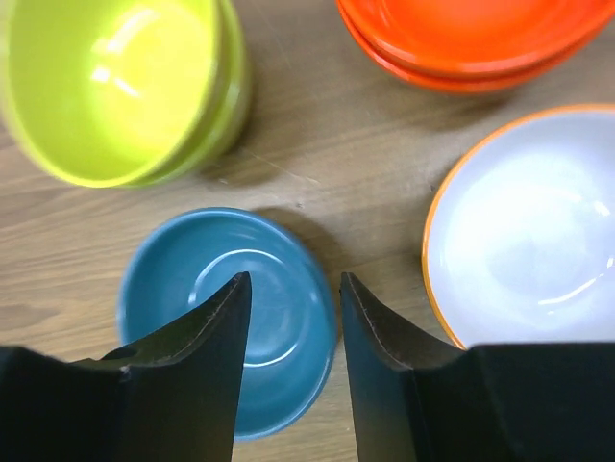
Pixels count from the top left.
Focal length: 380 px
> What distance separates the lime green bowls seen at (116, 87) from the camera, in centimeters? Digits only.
19.9
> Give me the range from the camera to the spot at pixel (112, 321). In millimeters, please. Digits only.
250
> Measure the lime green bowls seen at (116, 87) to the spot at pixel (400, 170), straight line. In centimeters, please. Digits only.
15.8
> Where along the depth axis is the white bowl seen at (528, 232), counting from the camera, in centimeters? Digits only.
18.1
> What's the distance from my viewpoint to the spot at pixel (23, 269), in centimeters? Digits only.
26.6
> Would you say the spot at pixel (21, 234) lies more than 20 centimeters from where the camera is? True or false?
true
